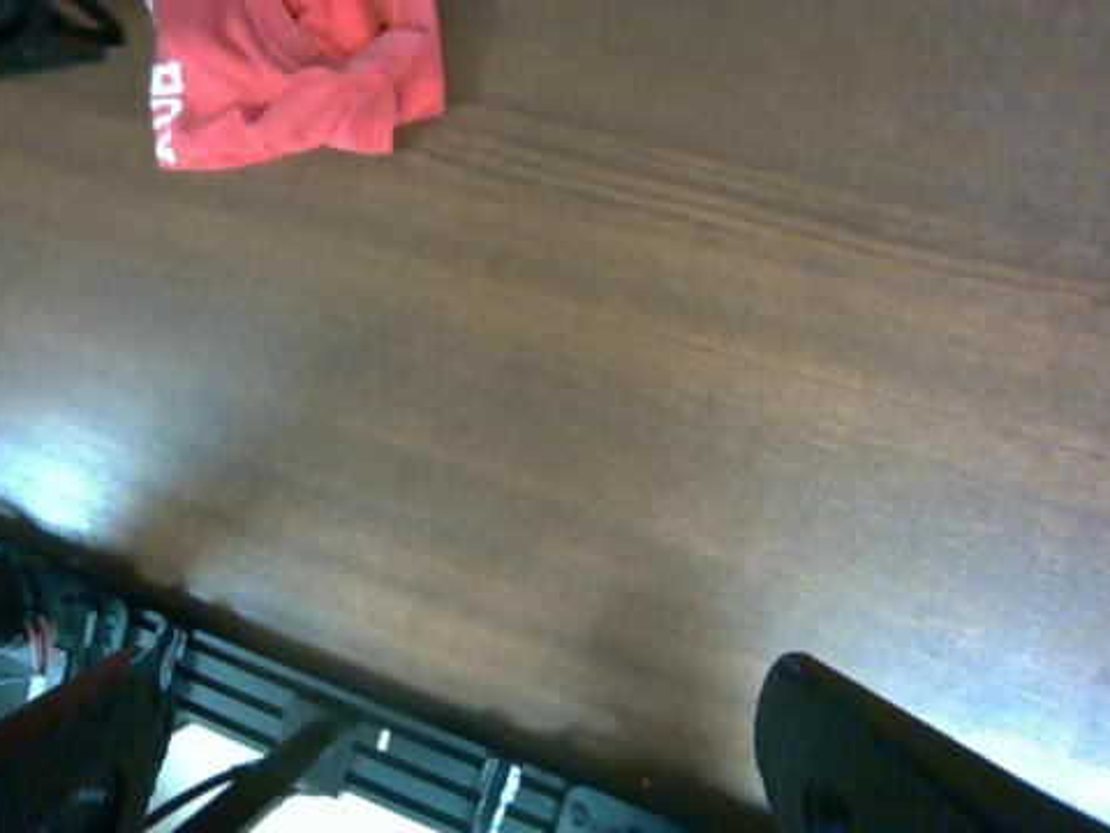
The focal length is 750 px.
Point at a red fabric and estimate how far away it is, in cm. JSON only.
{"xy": [290, 77], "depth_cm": 46.2}
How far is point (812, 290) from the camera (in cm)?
40.8
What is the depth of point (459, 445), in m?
0.461
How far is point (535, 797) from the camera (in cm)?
42.3
